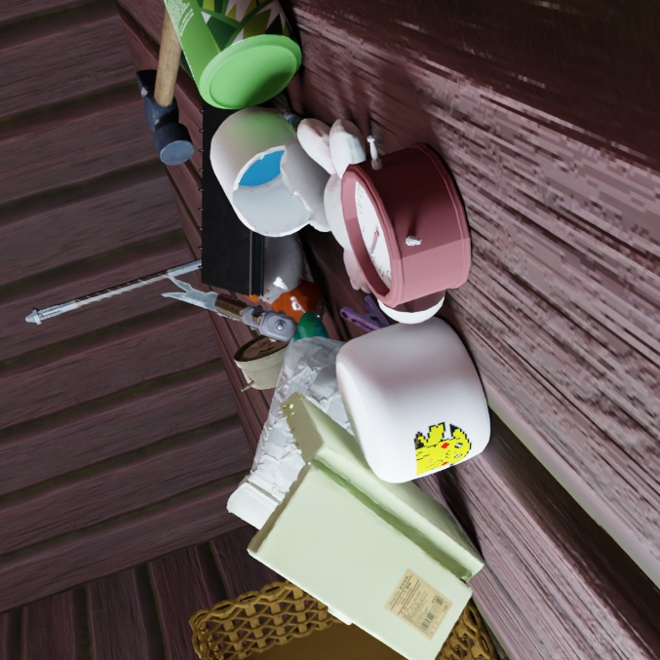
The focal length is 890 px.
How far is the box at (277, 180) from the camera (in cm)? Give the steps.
Edges: (248, 107), (322, 231)
Real span ~ 11.1 cm
Span in the image = sqrt((322 - 248)**2 + (231 - 107)**2) = 144 px
Depth = focal length * real span / span in the image = 890 * 11.1 / 144 = 68.6 cm
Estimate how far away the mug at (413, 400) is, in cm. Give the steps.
Edges: (389, 326), (440, 470)
Real span ~ 9.7 cm
Span in the image = sqrt((440 - 389)**2 + (470 - 326)**2) = 153 px
Depth = focal length * real span / span in the image = 890 * 9.7 / 153 = 56.4 cm
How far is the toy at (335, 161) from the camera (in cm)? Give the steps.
Edges: (309, 117), (370, 292)
Real span ~ 12.4 cm
Span in the image = sqrt((370 - 309)**2 + (292 - 117)**2) = 185 px
Depth = focal length * real span / span in the image = 890 * 12.4 / 185 = 59.7 cm
